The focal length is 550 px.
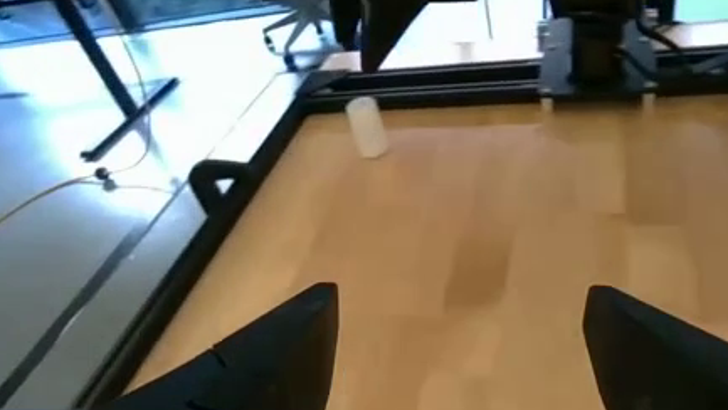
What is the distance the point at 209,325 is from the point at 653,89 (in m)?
0.503

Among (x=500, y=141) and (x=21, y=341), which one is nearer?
(x=500, y=141)

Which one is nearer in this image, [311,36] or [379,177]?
[379,177]

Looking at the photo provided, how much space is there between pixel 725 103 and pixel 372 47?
406 mm

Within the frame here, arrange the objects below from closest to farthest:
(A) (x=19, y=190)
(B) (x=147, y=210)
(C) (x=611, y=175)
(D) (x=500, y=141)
(C) (x=611, y=175) < (D) (x=500, y=141) < (B) (x=147, y=210) < (A) (x=19, y=190)

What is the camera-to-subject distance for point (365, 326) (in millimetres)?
437

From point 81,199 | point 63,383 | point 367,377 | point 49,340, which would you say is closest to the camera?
point 367,377

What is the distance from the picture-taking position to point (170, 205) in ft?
7.656

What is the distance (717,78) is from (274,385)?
62.8cm

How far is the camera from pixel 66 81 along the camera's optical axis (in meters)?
3.772

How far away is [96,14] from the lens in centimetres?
359.1

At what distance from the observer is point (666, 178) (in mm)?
474

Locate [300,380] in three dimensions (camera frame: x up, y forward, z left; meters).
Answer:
(-0.026, 0.082, 0.009)

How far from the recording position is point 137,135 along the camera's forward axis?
9.604 feet

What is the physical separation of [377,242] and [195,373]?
44.1cm

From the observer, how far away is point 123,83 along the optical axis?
121.90 inches

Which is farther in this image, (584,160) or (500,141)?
(500,141)

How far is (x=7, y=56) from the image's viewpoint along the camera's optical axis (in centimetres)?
454.5

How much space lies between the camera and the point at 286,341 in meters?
0.078

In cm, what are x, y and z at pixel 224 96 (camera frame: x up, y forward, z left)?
(58.9, 306.3, 75.1)

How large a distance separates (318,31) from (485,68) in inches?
111.97

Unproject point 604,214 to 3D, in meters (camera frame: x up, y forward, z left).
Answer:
(-0.008, 0.462, -0.212)

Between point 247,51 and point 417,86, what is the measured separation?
9.871 ft
